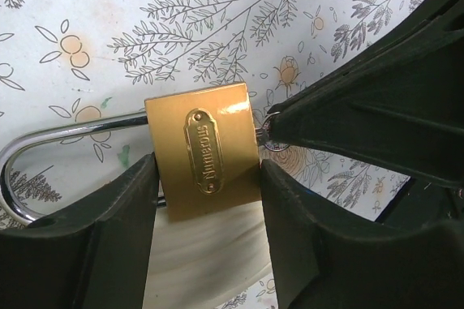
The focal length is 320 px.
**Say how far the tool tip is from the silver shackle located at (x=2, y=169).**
9.4 cm

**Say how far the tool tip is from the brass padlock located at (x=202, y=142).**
1.6 cm

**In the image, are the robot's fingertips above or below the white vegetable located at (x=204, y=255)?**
above

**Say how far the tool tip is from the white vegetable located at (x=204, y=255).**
5.3 cm

